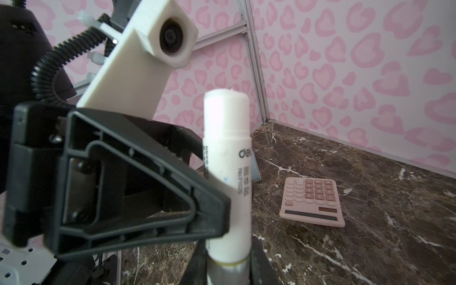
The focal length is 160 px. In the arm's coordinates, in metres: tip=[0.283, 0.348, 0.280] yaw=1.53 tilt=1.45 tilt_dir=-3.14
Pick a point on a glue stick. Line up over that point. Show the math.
Glue stick: pixel (227, 158)
Spot straight below the gripper: (225, 234)
Offset right in the image ≈ 0.017 m
Offset up in the image ≈ 0.003 m
Image right, in the arm's axes = (cos(yaw), sin(yaw)) = (cos(1.53), sin(1.53)) = (0.041, 0.999)
Image up, in the arm's axes = (-sin(yaw), cos(yaw)) = (-0.999, 0.041)
Move = offset right · image right + offset up · image up = 0.017 · (0.041, 0.999) + 0.003 · (-0.999, 0.041) = (-0.002, 0.017) m
New position = tip + move = (0.283, 0.348) + (-0.002, 0.017) = (0.281, 0.365) m
Distance to move = √((-0.002)² + 0.017²) = 0.017 m
Already lined up (within 0.02 m)? 0.017 < 0.02, so yes
